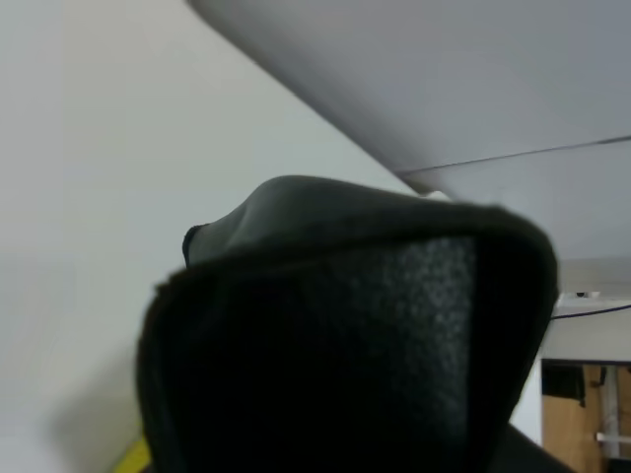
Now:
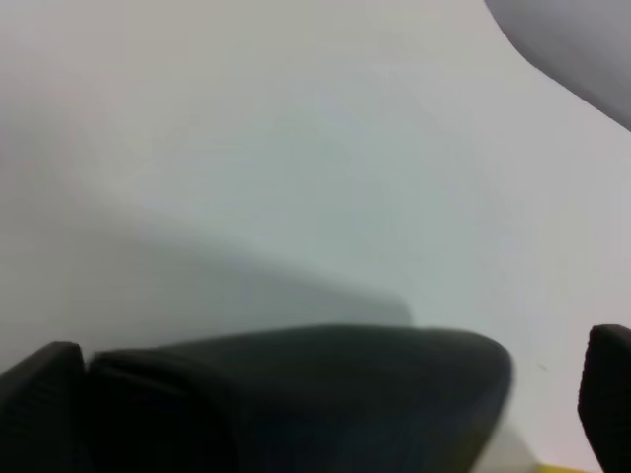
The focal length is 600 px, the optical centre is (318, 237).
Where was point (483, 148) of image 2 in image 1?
[160, 108]
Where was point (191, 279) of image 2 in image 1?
out of view
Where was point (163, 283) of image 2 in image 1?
out of view
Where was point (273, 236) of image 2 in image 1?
out of view
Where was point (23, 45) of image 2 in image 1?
out of view
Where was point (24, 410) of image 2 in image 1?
on the gripper
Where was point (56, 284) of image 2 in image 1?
out of view
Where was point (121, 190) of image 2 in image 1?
out of view
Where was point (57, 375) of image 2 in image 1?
on the gripper
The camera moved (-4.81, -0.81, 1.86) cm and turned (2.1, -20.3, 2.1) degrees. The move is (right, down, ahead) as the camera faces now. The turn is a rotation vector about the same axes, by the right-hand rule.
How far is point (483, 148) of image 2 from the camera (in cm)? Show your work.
Match in image 1: (160, 108)
Lens distortion: small
Corrected for the turn = (160, 108) rotated by (-2.1, 20.3, -2.1) degrees = (373, 136)
Disparity in x = 373 − 483 = -110 px
Pixels from centre = 373 − 318 = 55 px
Depth = (focal length × move right − pixels from centre × move ahead) / disparity = (600 × (-4.81) − 55 × 1.86) / (-110) = (-2886 − 102.3) / (-110) = -2988.3 / (-110) = 27.2 cm
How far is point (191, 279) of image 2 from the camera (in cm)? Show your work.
Match in image 1: out of view, so can't triangulate
Estimated depth ≈ 18.6 cm
